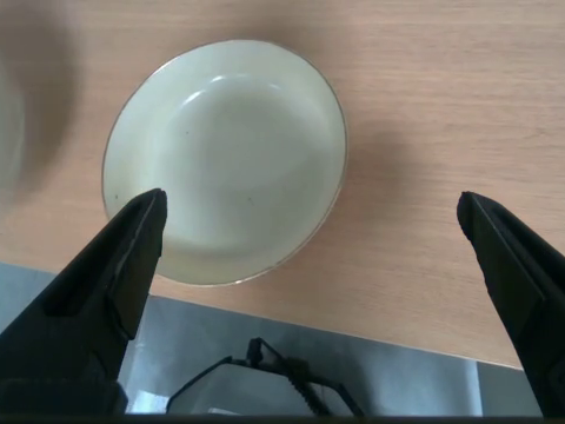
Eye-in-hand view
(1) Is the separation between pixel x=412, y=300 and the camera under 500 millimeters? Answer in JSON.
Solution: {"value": true}
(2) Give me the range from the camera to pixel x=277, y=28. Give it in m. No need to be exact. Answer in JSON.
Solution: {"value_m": 0.28}
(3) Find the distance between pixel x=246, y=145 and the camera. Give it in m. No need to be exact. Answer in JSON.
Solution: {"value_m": 0.25}
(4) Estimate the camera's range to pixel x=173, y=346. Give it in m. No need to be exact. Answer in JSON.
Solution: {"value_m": 1.05}
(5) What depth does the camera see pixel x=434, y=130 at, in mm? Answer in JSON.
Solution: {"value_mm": 226}
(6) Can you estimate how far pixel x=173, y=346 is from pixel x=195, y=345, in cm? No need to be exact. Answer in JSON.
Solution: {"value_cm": 7}
